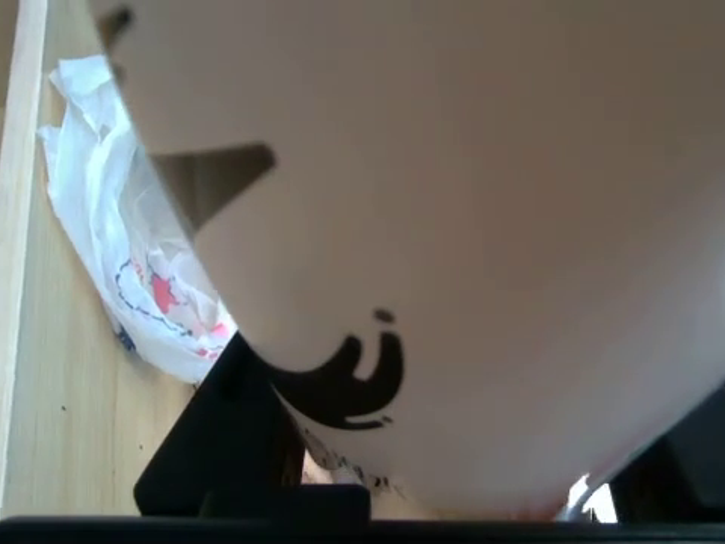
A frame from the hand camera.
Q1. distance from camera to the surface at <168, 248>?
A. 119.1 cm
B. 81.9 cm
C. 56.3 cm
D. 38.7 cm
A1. C. 56.3 cm

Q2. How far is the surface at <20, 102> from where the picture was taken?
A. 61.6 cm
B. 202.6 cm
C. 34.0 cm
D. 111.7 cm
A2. C. 34.0 cm

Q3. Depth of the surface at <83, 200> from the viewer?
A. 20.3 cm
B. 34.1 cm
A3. B. 34.1 cm

